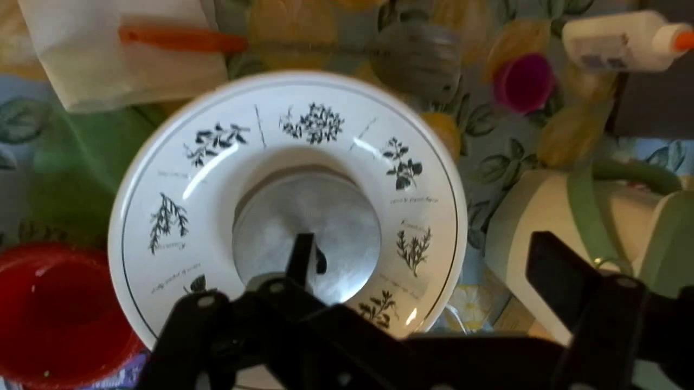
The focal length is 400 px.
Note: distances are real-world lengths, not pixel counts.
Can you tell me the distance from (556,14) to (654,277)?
0.287 meters

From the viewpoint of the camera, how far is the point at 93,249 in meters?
0.357

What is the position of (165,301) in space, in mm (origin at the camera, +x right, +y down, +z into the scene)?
(-175, 100, 380)

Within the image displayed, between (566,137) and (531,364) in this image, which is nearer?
(531,364)

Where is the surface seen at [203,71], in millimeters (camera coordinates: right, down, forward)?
(-132, -114, 360)

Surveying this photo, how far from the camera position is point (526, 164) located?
1.570 feet

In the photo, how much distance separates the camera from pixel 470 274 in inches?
20.01

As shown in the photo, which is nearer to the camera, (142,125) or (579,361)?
(579,361)

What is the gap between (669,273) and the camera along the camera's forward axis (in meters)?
0.307

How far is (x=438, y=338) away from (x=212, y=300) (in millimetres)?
59

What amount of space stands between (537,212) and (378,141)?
17.7 centimetres

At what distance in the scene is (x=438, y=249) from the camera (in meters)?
0.425

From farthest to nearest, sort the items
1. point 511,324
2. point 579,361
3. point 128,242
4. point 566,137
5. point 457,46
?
point 511,324, point 566,137, point 457,46, point 128,242, point 579,361

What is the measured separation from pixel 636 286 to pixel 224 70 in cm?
35.0

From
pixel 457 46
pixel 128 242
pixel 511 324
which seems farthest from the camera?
pixel 511 324

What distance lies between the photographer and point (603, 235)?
0.324 m

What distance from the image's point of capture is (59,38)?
320 mm

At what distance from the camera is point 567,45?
0.435m

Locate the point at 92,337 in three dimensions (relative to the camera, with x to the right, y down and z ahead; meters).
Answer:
(-0.256, 0.140, 0.398)

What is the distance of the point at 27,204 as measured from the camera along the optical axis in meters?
0.368

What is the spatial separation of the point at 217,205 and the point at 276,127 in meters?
0.099

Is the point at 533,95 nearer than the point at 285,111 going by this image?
No

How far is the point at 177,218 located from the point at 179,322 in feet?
0.999
